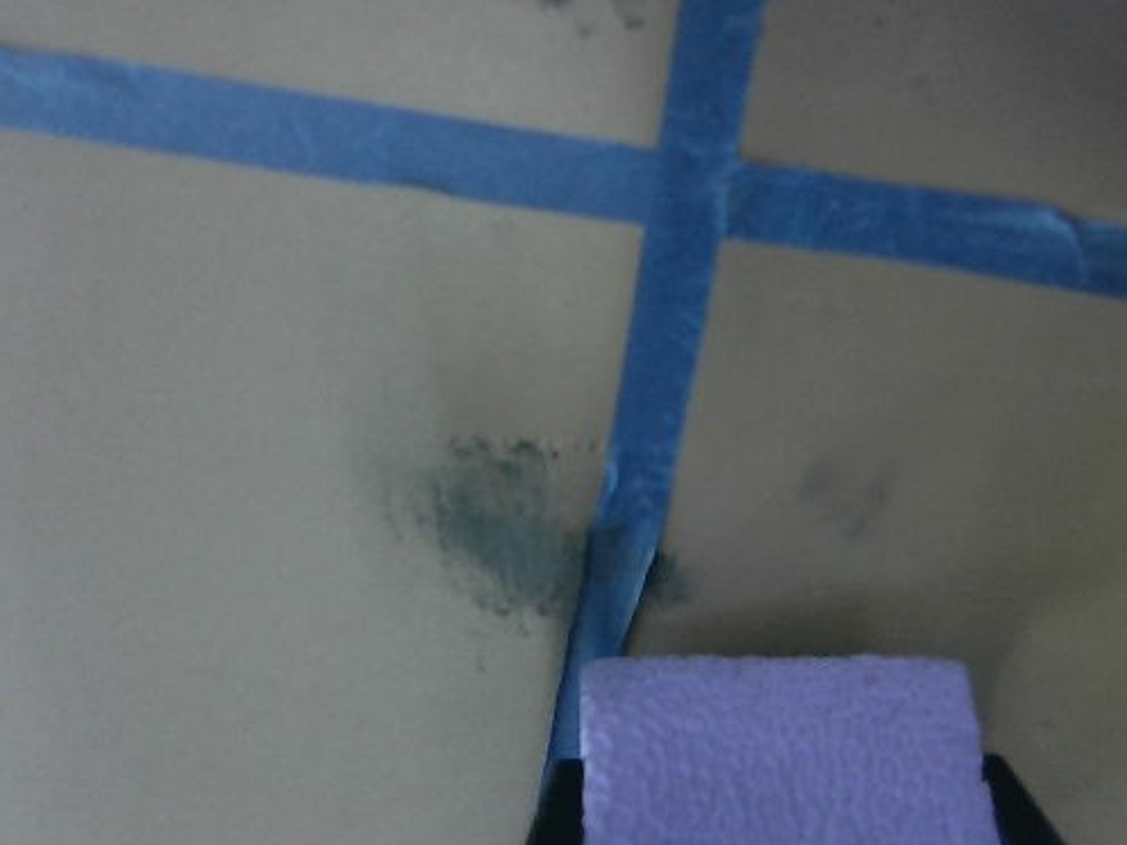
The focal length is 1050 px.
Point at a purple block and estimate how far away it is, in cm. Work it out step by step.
Pixel: (789, 814)
Edges: (585, 817), (991, 817)
Span in the image = 991 - 585 = 406 px
Actual span ≈ 5.3 cm
Distance = focal length · actual span / span in the image = 1050 · 5.3 / 406 = 13.7 cm
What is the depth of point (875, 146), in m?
0.14
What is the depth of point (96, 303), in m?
0.14
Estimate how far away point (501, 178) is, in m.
0.13
